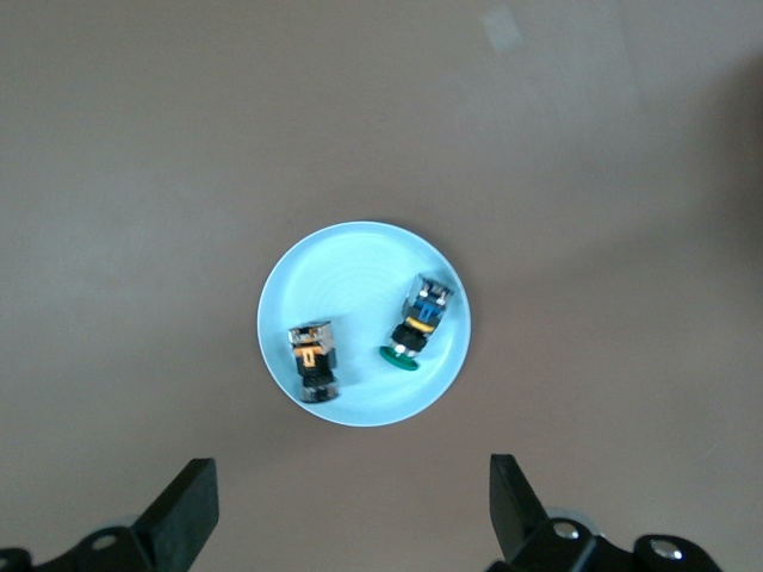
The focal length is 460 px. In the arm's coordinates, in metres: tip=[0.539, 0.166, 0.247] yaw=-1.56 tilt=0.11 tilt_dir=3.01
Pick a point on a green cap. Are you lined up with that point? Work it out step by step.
Green cap: at (419, 323)
Going straight down, the gripper lands at: (377, 304)
Error right in the picture ≈ 0.034 m
Error up in the picture ≈ -0.008 m
Picture right, in the arm's axes = (cos(yaw), sin(yaw)) = (cos(-1.56), sin(-1.56)) = (0.011, -1.000)
Picture up, in the arm's axes = (-sin(yaw), cos(yaw)) = (1.000, 0.011)
Move = error right * picture right + error up * picture up = 0.034 * (0.011, -1.000) + (-0.008) * (1.000, 0.011) = (-0.008, -0.034) m
New position = tip + move = (0.539, 0.166) + (-0.008, -0.034) = (0.531, 0.132) m
Distance to move = sqrt((-0.008)^2 + (-0.034)^2) = 0.035 m
Lined up (within 0.02 m)? 0.035 >= 0.02, so no
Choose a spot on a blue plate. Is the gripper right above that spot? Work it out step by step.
Blue plate: at (358, 280)
Going straight down, the gripper lands at: (377, 304)
Error right in the picture ≈ -0.017 m
Error up in the picture ≈ 0.022 m
Picture right, in the arm's axes = (cos(yaw), sin(yaw)) = (cos(-1.56), sin(-1.56)) = (0.011, -1.000)
Picture up, in the arm's axes = (-sin(yaw), cos(yaw)) = (1.000, 0.011)
Move = error right * picture right + error up * picture up = -0.017 * (0.011, -1.000) + 0.022 * (1.000, 0.011) = (0.022, 0.017) m
New position = tip + move = (0.539, 0.166) + (0.022, 0.017) = (0.561, 0.183) m
Distance to move = sqrt(0.022^2 + 0.017^2) = 0.028 m
Lined up (within 0.02 m)? 0.028 >= 0.02, so no
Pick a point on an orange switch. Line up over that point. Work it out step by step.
Orange switch: at (311, 361)
Going straight down, the gripper lands at: (377, 304)
Error right in the picture ≈ -0.055 m
Error up in the picture ≈ -0.038 m
Picture right, in the arm's axes = (cos(yaw), sin(yaw)) = (cos(-1.56), sin(-1.56)) = (0.011, -1.000)
Picture up, in the arm's axes = (-sin(yaw), cos(yaw)) = (1.000, 0.011)
Move = error right * picture right + error up * picture up = -0.055 * (0.011, -1.000) + (-0.038) * (1.000, 0.011) = (-0.039, 0.055) m
New position = tip + move = (0.539, 0.166) + (-0.039, 0.055) = (0.500, 0.221) m
Distance to move = sqrt((-0.039)^2 + 0.055^2) = 0.067 m
Already lined up (within 0.02 m)? 0.067 >= 0.02, so no
